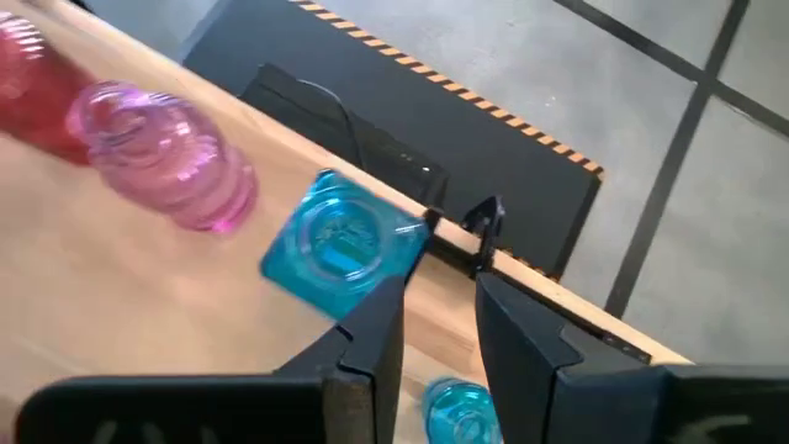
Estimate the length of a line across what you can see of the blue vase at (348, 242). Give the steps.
Actual size ~ 6.1 cm
Endpoints: (311, 303), (378, 197)
Apparent size = sqrt((378 - 311)**2 + (303 - 197)**2) = 125 px
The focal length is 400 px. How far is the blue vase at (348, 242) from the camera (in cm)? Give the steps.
Distance from the camera = focal length * actual size / apparent size = 400 * 6.1 / 125 = 19.5 cm
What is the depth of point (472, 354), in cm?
43.5
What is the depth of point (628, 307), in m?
1.371
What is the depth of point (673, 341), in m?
1.366
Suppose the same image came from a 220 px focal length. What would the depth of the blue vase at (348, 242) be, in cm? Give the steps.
Distance from the camera = focal length * actual size / apparent size = 220 * 6.1 / 125 = 10.7 cm
